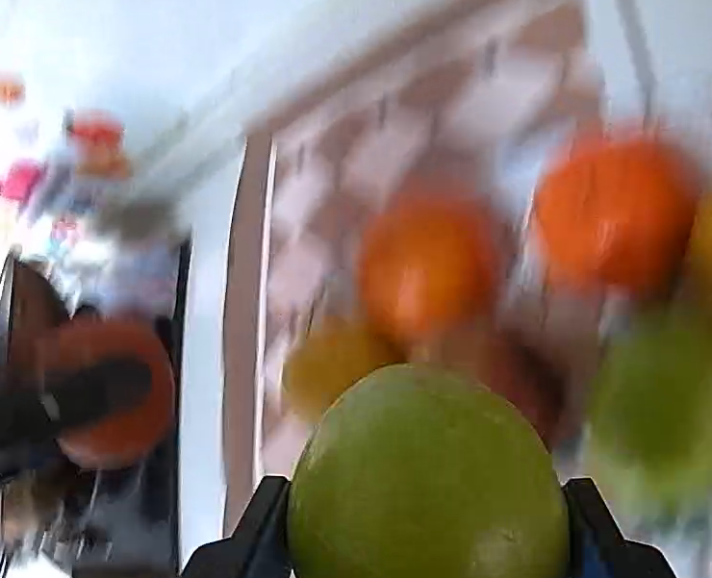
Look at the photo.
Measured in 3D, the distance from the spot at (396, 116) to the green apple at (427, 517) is 29.9cm.
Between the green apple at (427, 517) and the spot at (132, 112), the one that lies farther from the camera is the spot at (132, 112).
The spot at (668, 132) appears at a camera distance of 21.8cm.
